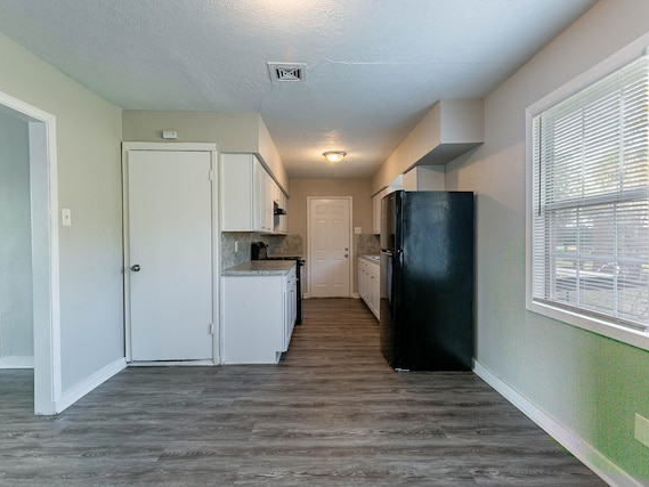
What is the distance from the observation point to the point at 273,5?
5.08ft

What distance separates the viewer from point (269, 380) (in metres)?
2.63

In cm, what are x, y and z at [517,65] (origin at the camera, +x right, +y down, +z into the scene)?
(130, -121, 216)

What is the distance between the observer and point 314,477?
1553mm

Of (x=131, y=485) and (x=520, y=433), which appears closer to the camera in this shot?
(x=131, y=485)

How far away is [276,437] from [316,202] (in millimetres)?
4782

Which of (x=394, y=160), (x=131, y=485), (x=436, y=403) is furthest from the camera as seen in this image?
(x=394, y=160)

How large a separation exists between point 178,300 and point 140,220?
2.68 ft

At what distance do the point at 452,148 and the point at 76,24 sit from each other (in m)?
2.80

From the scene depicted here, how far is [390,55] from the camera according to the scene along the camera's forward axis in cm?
199

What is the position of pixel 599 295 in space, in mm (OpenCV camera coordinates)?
(1414, 270, 1652)

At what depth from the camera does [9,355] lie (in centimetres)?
280

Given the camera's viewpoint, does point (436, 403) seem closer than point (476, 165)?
Yes

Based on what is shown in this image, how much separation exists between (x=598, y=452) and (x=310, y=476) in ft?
4.82

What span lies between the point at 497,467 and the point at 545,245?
132 cm

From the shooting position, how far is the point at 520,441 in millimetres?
1865

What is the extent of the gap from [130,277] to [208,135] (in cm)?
151

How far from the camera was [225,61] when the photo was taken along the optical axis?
2052 millimetres

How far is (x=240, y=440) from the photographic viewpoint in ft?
6.02

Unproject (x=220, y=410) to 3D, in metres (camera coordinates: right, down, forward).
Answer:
(-0.73, 1.16, 2.16)

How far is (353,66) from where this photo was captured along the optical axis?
83.1 inches

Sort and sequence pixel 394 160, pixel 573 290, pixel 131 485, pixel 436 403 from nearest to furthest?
1. pixel 131 485
2. pixel 573 290
3. pixel 436 403
4. pixel 394 160

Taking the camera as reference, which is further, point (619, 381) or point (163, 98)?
point (163, 98)
